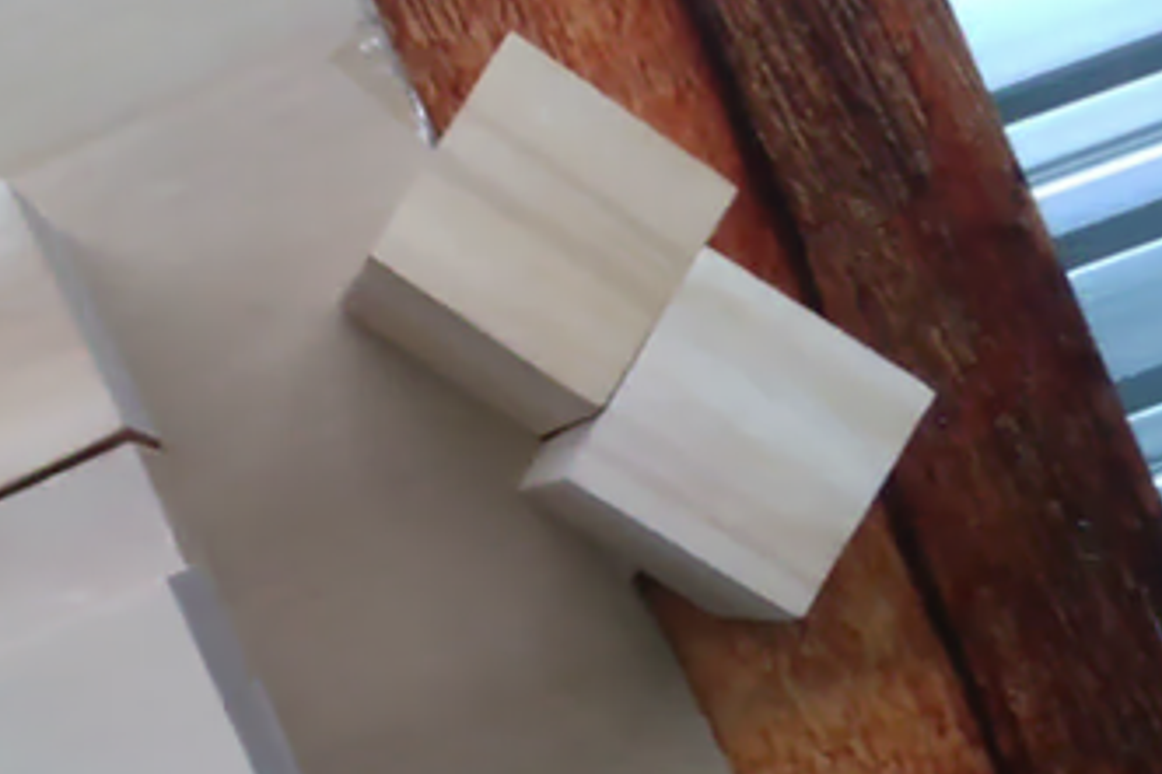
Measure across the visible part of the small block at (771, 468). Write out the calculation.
Actual span ≈ 6.0 cm
Edge pixels: (626, 376), (859, 525)
Apparent span = sqrt((859 - 626)^2 + (525 - 376)^2) = 277 px
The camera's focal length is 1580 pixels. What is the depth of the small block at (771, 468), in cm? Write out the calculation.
Depth = focal length * actual span / apparent span = 1580 * 6.0 / 277 = 34.2 cm
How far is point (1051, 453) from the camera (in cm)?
40.5
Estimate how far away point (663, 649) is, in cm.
39.9
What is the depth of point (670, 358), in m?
0.340
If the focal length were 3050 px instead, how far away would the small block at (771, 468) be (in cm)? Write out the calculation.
Depth = focal length * actual span / apparent span = 3050 * 6.0 / 277 = 66.1 cm
